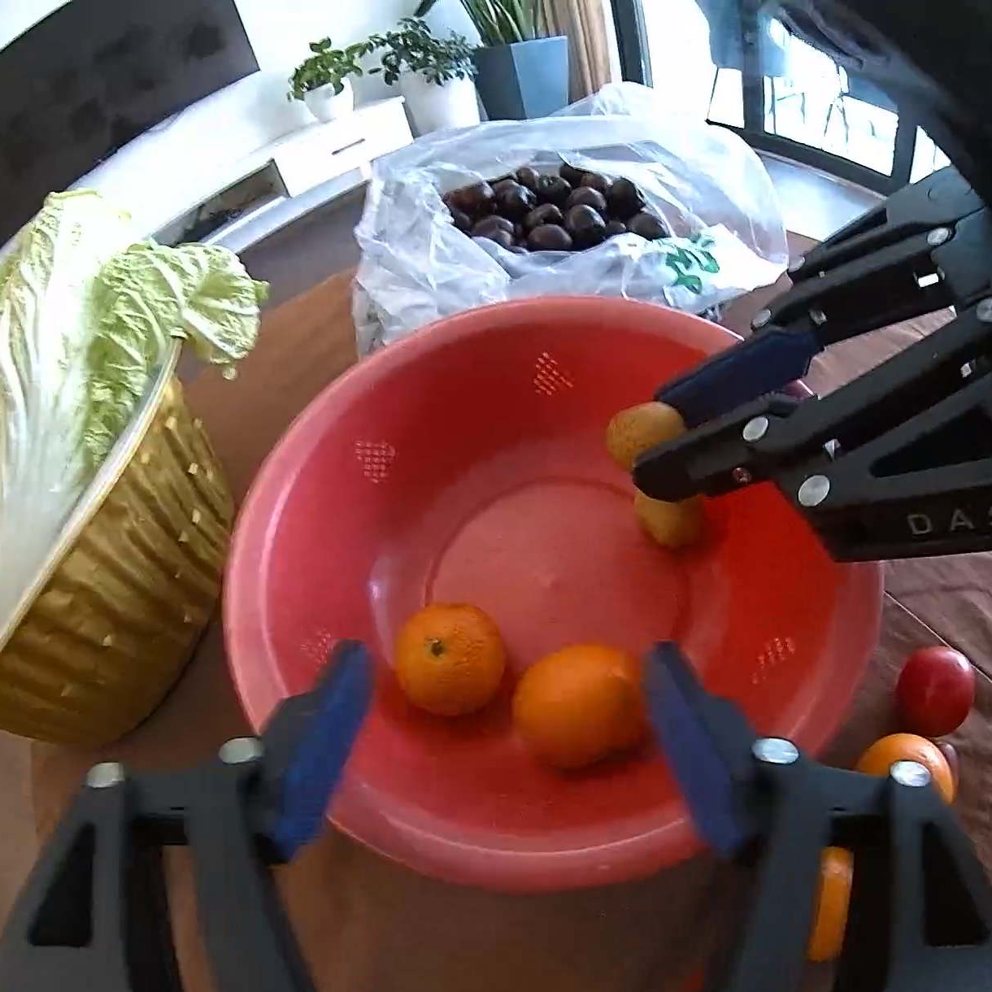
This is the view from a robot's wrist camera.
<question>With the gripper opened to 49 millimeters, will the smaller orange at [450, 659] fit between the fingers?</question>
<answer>yes</answer>
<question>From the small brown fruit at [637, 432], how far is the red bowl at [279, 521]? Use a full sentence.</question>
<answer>Going straight from the small brown fruit to the red bowl covers 118 millimeters.</answer>
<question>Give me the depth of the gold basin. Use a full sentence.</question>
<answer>Measured from the camera, the gold basin is 141 millimeters away.</answer>
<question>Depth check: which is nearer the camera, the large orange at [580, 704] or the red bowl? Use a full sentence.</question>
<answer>Between the large orange at [580, 704] and the red bowl, the one that comes first in depth is the large orange.</answer>
